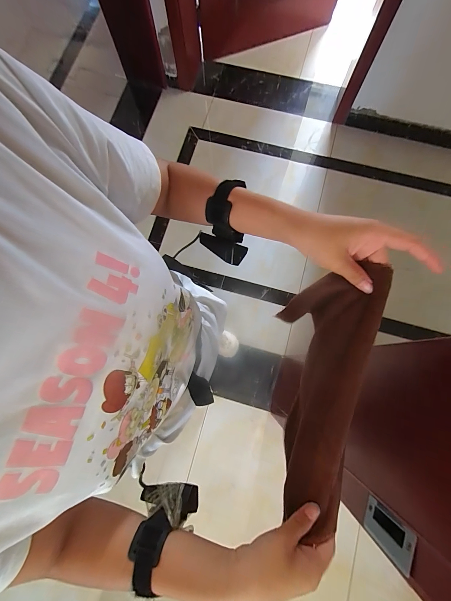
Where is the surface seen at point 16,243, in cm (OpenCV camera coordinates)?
(-12.9, -3.5, 16.8)

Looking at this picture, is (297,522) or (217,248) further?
(217,248)

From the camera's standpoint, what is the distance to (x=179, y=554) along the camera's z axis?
28.9 centimetres

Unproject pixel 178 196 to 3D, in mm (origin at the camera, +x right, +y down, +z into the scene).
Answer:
(-64, -143, 373)

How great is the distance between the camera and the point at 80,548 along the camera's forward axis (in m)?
0.30

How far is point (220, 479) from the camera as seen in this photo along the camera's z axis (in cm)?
133.7

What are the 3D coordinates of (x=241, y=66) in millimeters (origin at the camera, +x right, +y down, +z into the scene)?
(97, -1434, 1669)

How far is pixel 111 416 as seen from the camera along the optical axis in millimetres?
225

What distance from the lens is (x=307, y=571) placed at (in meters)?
0.26

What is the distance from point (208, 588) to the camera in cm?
26.2

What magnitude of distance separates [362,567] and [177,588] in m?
1.50

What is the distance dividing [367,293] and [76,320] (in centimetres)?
27.8

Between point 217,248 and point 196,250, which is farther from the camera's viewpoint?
point 196,250

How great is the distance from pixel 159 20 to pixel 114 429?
1923mm

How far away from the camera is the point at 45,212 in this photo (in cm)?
17.8

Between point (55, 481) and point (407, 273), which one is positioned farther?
point (407, 273)

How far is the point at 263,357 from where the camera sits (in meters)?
1.38

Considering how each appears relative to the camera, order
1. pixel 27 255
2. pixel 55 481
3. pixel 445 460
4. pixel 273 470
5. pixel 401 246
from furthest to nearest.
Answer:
1. pixel 273 470
2. pixel 445 460
3. pixel 401 246
4. pixel 55 481
5. pixel 27 255

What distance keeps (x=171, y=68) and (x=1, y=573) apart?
6.804 feet

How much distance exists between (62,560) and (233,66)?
2.21m

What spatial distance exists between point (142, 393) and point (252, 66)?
207.5cm

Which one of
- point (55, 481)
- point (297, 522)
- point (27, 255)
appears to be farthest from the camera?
point (297, 522)

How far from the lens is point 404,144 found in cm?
155.8
